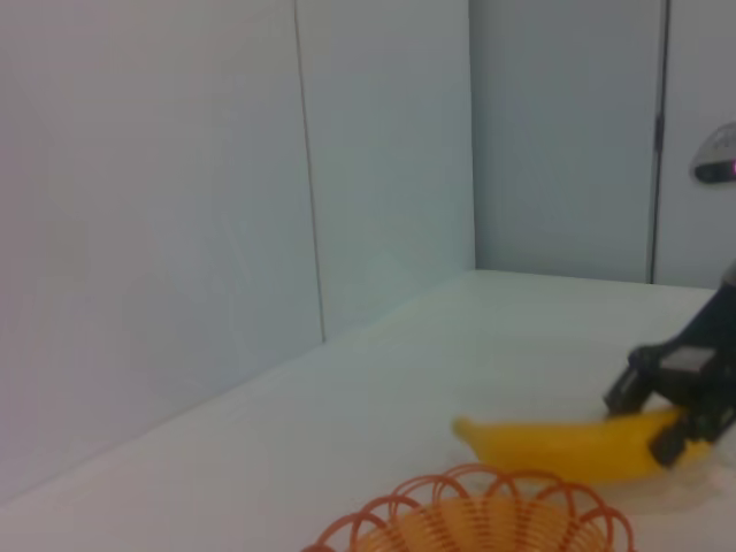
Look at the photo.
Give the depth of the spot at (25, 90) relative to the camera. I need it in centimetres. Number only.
47.1
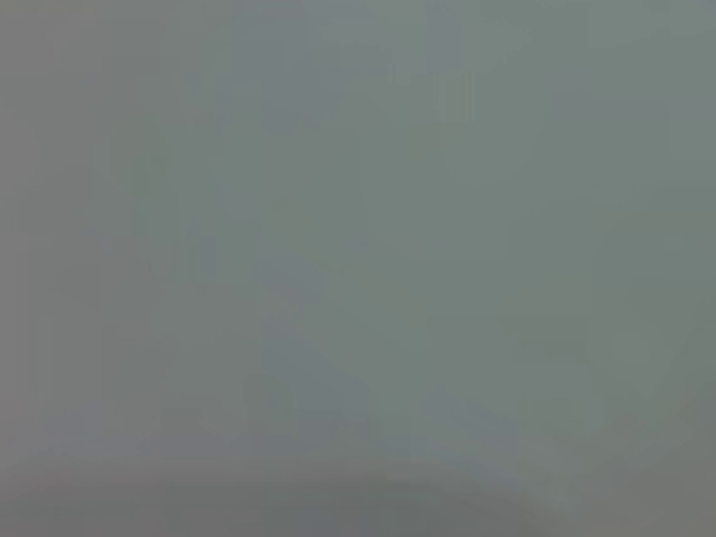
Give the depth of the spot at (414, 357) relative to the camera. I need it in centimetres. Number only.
29.3
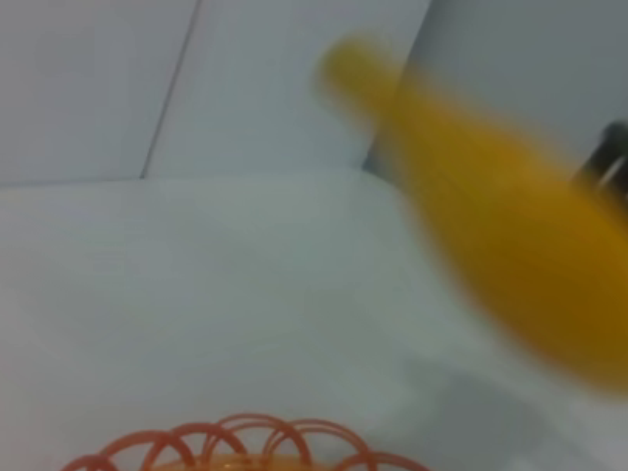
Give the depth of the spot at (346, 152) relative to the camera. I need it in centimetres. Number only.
98.6
